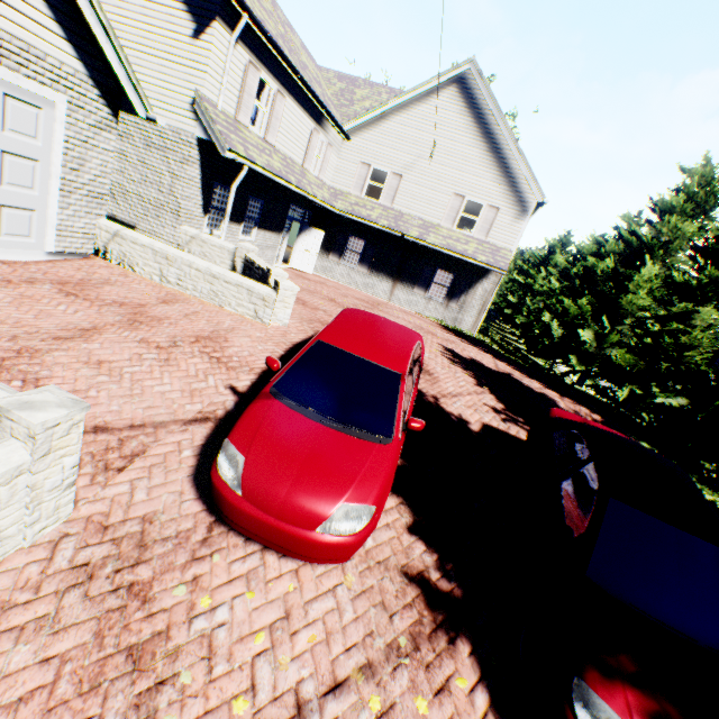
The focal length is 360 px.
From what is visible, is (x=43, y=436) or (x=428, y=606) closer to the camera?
(x=43, y=436)

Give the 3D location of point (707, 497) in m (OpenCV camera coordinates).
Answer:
(7.82, 3.10, 8.09)

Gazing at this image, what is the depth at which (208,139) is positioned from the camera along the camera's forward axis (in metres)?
9.84

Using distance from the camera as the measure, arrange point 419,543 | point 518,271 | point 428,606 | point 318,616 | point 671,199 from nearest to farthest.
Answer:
point 318,616 → point 428,606 → point 419,543 → point 671,199 → point 518,271

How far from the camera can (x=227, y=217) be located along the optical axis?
10.8 m

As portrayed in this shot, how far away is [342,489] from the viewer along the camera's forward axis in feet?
11.9

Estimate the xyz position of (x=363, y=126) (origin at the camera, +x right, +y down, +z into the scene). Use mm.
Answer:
(197, -11662, 17984)

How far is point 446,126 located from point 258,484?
1898 cm

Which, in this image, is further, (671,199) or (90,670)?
(671,199)

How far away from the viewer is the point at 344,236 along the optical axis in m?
19.4

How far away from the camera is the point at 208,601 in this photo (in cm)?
325

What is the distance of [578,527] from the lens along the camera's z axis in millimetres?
3834

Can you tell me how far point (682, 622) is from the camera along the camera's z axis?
3201 millimetres

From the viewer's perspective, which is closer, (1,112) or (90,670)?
(90,670)

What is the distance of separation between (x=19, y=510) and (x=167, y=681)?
6.09ft

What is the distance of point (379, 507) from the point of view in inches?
150

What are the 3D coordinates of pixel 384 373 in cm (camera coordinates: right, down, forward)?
(33, 19, 476)

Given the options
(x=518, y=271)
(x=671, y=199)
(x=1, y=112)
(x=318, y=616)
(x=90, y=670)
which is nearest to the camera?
(x=90, y=670)

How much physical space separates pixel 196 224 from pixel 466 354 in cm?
968

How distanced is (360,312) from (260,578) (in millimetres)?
3968

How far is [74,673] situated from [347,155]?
2040cm

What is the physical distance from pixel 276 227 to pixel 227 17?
718 centimetres

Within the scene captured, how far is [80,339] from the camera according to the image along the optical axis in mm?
5422
